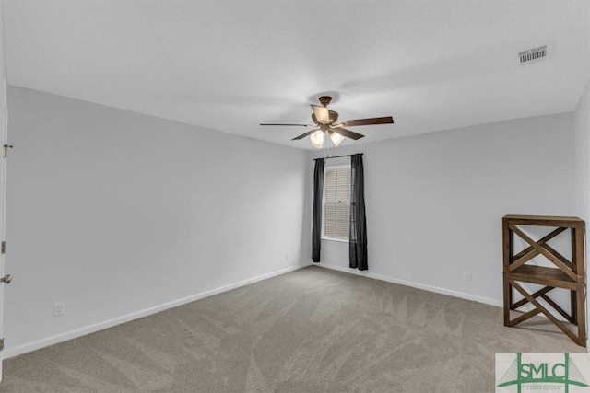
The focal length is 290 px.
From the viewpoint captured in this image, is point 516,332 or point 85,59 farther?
point 516,332

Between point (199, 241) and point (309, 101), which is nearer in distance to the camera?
point (309, 101)

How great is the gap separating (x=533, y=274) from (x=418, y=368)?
176 cm

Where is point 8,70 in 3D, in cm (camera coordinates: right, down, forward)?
(-227, -100, 227)

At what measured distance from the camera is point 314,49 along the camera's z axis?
195cm

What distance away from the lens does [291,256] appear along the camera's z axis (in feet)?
17.9

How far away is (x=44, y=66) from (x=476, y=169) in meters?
4.76

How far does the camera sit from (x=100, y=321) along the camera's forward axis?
3.06 m

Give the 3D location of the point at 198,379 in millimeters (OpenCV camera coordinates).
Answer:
(-749, 1426, 2223)

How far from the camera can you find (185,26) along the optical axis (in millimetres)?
1711

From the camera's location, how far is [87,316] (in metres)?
2.98

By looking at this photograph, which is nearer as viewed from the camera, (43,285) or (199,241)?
(43,285)

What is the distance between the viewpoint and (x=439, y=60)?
6.84ft

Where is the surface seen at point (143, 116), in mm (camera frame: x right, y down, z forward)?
(-1816, -960, 3424)

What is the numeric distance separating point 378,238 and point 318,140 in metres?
2.56

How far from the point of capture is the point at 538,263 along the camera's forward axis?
346cm

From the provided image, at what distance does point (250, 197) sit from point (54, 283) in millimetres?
2624

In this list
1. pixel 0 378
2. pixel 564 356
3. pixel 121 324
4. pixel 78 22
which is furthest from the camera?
pixel 121 324

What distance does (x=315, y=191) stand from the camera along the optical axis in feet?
18.6

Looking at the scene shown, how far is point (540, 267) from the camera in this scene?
3328 mm

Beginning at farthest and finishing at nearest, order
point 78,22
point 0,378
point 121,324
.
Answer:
point 121,324
point 0,378
point 78,22

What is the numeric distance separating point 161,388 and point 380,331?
81.3 inches

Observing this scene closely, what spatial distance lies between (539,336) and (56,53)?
4895 millimetres
